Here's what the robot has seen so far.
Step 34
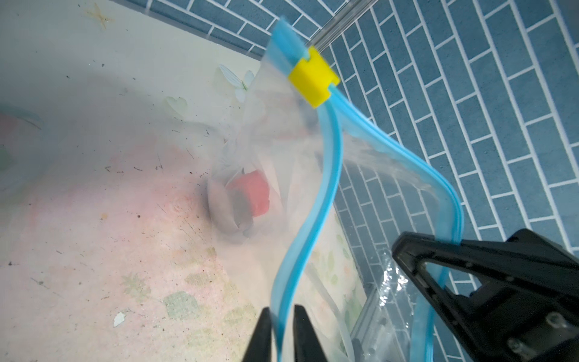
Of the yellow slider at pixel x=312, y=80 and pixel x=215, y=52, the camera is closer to the yellow slider at pixel x=312, y=80.
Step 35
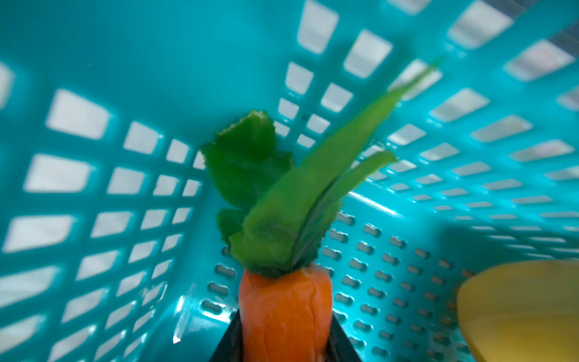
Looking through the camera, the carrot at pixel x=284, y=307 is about 2.5 inches away.
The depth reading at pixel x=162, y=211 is 2.7 inches.
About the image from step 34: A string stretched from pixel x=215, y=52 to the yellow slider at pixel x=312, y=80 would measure 18.6 inches.
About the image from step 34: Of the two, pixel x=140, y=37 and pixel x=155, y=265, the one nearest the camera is pixel x=155, y=265.
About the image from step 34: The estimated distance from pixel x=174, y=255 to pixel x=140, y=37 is 12.9 inches.
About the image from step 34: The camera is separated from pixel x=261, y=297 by 13.9 inches.
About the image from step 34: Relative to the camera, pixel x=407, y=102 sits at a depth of 20.6 inches.
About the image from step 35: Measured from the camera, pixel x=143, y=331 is 3.5 inches away.
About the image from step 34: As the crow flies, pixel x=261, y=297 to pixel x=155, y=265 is 7.0 inches.
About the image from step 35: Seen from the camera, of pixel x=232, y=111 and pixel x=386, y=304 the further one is pixel x=386, y=304.
